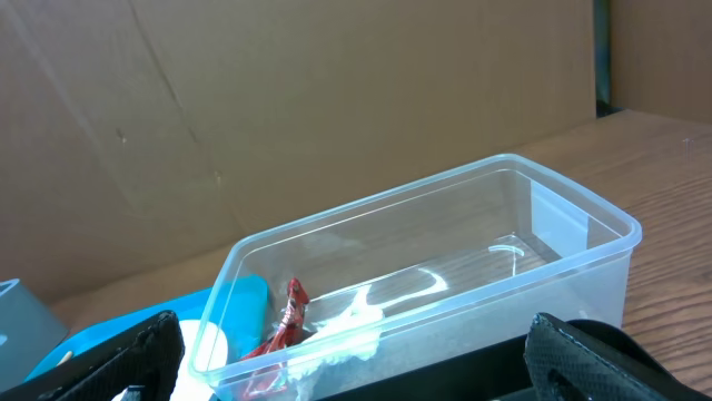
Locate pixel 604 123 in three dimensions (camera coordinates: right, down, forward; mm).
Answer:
(442, -133, 627)

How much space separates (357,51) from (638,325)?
47.6 centimetres

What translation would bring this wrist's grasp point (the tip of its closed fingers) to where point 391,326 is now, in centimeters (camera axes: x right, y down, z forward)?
(2.5, 4.9, 14.1)

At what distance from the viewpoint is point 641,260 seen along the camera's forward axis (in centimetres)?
33.4

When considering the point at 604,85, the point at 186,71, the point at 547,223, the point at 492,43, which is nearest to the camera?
the point at 547,223

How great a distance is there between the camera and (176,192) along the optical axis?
1.952 feet

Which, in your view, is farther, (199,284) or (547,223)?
(199,284)

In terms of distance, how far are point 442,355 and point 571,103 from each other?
0.573m

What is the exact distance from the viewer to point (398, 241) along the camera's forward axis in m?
0.421

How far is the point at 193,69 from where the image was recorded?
1.733 feet

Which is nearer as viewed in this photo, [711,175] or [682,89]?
[711,175]

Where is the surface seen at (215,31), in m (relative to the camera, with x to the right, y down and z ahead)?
(-0.197, -0.239, 0.514)

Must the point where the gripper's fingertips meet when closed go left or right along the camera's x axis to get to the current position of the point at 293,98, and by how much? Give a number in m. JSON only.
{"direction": "left", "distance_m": 0.093}

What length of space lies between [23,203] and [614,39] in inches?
39.91

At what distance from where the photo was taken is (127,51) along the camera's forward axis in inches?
19.93

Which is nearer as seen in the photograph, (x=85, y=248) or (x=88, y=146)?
(x=88, y=146)

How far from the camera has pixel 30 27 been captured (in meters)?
0.480

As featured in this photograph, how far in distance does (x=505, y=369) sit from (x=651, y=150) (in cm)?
43.4

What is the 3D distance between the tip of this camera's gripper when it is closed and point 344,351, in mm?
169

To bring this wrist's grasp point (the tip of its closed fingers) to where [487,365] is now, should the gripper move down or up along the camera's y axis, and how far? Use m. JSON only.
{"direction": "down", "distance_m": 0.084}

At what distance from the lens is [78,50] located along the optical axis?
0.497 metres

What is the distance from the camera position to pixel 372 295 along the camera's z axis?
1.332 ft

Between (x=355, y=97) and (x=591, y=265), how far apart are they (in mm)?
432

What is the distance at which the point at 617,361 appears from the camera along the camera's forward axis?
6.6cm

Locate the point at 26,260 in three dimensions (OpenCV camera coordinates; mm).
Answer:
(-550, 103, 602)

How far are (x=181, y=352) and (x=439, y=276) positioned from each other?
33.6cm

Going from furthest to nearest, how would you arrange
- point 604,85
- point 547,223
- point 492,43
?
point 604,85
point 492,43
point 547,223
